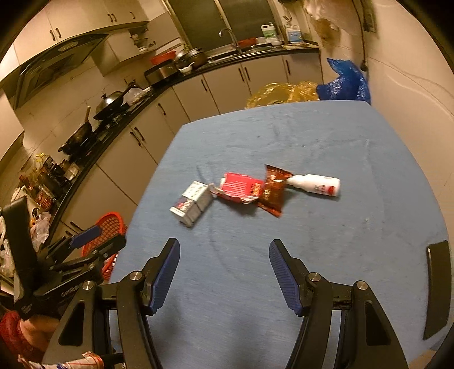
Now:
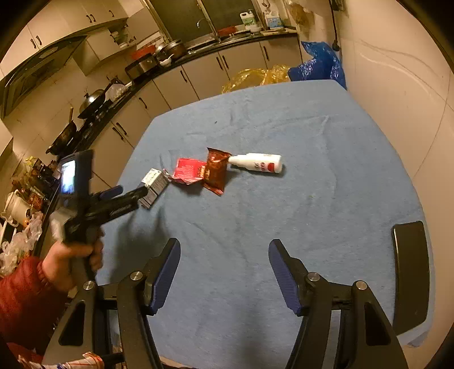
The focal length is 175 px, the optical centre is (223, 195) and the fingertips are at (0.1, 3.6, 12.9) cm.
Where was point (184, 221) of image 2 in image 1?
[239, 244]
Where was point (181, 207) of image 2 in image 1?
[233, 228]
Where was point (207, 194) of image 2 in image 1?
[263, 214]
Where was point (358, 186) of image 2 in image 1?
[401, 210]
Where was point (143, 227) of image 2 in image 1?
[184, 247]
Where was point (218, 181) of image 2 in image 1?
[278, 202]
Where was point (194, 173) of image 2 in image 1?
[246, 191]
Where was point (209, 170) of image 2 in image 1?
[269, 189]
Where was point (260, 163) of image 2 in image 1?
[321, 185]
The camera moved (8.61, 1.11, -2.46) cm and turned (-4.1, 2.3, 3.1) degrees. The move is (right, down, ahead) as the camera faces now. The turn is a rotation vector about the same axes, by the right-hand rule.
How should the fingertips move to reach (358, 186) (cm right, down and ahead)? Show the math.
In image 1: (401, 210)
Lens distortion: too large to triangulate
Depth by eye ≈ 21.9 cm
Right of the camera ≈ 21.8 cm
Down from the camera ≈ -1.5 cm
From the fingertips = (right, down, depth) - fingertips = (21.8, -1.5, 21.9) - (0.1, 3.6, 12.9) = (21.7, -5.1, 9.0) cm
Between the fingers? no
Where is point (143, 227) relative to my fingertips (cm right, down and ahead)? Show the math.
In image 1: (184, 247)
Lens distortion: too large to triangulate
Depth by eye ≈ 32.0 cm
Right of the camera ≈ -16.2 cm
Down from the camera ≈ 6.4 cm
From the fingertips = (right, down, depth) - fingertips = (-16.2, 6.4, 32.0) - (0.1, 3.6, 12.9) = (-16.3, 2.8, 19.1) cm
Between the fingers? no
